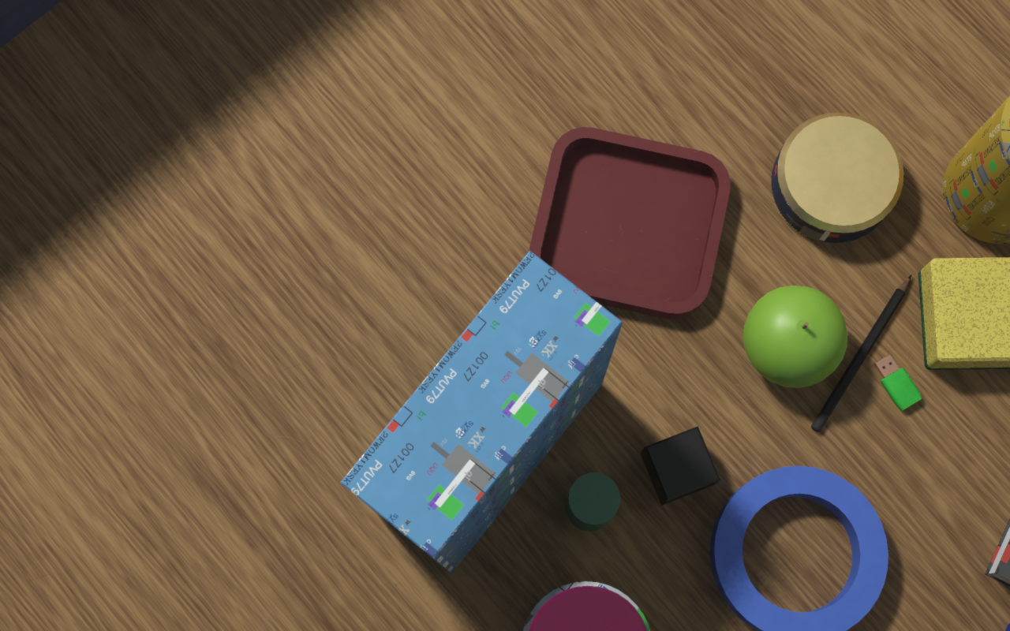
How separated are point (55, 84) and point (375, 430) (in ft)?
1.111

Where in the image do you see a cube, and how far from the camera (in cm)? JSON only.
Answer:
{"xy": [679, 465], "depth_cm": 96.2}

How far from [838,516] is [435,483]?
12.84 inches

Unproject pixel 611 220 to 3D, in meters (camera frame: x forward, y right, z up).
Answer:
(1.032, 0.073, 0.066)

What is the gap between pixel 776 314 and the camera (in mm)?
961

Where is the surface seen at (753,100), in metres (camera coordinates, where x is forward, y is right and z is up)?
(1.053, 0.175, 0.152)

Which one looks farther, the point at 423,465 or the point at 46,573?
the point at 46,573

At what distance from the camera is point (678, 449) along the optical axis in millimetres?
964

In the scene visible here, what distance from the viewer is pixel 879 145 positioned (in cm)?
100.8

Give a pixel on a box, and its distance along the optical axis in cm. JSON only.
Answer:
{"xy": [488, 412], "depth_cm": 79.8}

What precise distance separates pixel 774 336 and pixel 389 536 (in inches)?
11.23

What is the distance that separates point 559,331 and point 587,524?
0.181 m

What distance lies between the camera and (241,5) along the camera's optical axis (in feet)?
3.514

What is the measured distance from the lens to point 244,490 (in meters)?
0.999

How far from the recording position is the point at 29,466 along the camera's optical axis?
1.004 meters

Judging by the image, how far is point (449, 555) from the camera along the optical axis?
2.822 feet

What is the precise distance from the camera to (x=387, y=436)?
2.610 feet

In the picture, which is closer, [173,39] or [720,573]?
[720,573]

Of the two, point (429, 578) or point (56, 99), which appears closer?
point (429, 578)
